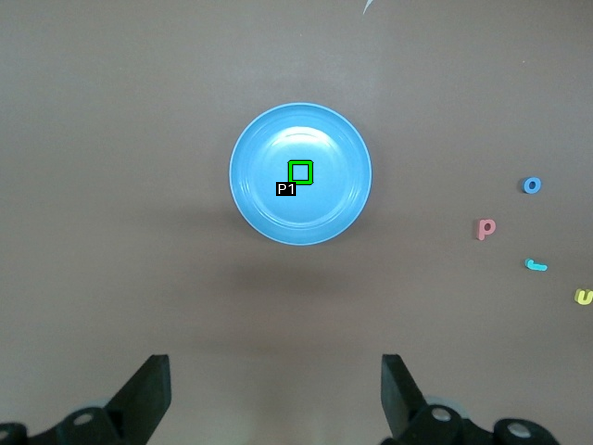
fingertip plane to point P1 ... 363 mm
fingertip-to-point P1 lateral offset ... right by 11 mm
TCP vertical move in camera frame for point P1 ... up
